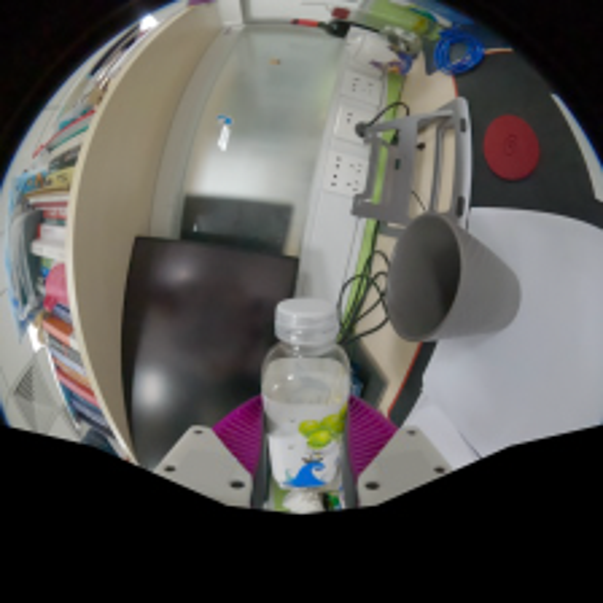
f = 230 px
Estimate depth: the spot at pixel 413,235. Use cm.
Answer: 15.9
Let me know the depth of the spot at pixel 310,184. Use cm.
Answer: 41.3
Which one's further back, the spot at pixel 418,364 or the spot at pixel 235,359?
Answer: spot at pixel 235,359
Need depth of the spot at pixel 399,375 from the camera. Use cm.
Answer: 30.9
